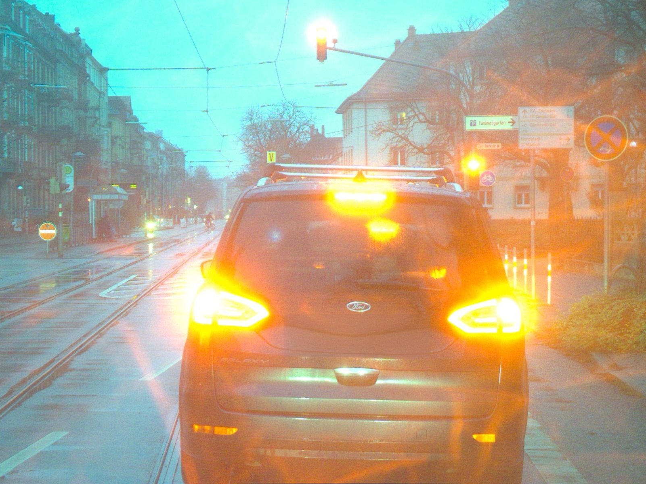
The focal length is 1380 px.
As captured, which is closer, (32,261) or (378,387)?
(378,387)

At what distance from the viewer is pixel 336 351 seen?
6.70 metres

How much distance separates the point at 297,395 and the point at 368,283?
0.64 metres

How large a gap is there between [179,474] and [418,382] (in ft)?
4.06

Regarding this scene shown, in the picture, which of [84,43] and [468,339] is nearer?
[468,339]

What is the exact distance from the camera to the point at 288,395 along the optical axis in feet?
22.0

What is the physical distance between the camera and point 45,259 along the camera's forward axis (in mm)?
48498

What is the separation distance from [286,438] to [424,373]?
28.8 inches

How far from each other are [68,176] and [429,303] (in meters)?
43.8

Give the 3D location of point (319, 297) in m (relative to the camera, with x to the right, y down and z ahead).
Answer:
(-0.02, 0.27, 6.74)

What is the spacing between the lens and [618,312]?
16.3 metres

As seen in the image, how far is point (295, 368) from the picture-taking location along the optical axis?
6635mm

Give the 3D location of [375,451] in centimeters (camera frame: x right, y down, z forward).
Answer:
(25, 100, 663)

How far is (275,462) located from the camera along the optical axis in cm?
665

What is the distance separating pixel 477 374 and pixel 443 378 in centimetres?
16

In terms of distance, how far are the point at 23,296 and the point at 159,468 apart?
4264 centimetres

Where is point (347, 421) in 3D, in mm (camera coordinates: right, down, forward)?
(118, 856, 6645)

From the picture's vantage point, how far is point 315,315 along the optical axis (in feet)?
22.0

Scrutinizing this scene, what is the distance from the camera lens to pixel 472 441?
6660mm

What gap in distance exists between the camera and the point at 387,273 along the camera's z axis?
6.73 m
